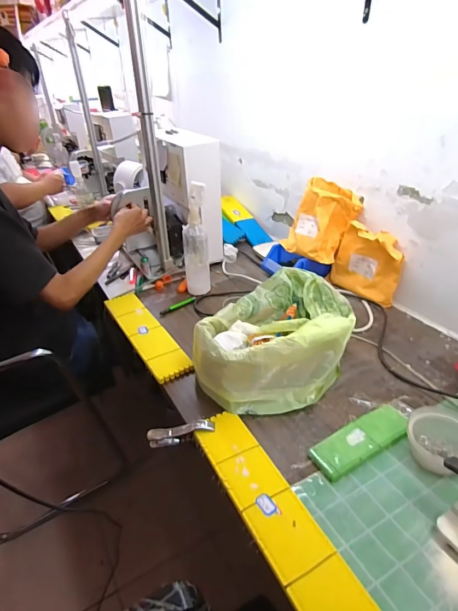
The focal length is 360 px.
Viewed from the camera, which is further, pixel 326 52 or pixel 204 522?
pixel 204 522

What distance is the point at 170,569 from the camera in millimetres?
1018

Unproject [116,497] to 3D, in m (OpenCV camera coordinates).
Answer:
(-0.372, 0.638, 1.137)

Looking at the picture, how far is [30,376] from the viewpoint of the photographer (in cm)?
90.0

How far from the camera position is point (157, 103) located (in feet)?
5.30

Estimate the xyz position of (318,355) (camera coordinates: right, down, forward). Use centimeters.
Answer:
(16.4, 9.7, 68.3)

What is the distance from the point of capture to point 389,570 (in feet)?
1.42

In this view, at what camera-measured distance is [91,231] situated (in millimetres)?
1330

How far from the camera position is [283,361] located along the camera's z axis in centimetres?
65.3

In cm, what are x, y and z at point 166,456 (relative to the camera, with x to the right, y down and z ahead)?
(-21.7, 52.8, 121.1)

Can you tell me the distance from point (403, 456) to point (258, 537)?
26.0 centimetres

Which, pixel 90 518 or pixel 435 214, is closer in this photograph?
pixel 435 214

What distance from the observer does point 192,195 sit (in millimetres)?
868

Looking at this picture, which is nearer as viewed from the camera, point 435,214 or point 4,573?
point 435,214

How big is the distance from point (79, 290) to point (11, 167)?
0.99m

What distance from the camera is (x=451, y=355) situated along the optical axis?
0.76 m

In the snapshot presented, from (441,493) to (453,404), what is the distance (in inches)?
7.46

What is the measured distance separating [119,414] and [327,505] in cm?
93.8

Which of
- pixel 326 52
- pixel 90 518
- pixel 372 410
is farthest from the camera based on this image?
pixel 90 518

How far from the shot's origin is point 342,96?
35.92 inches

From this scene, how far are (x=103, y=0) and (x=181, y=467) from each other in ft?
7.31

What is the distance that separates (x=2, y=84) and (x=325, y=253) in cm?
84.8

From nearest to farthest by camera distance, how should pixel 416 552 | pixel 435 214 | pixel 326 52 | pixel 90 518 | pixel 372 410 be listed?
pixel 416 552, pixel 372 410, pixel 435 214, pixel 326 52, pixel 90 518
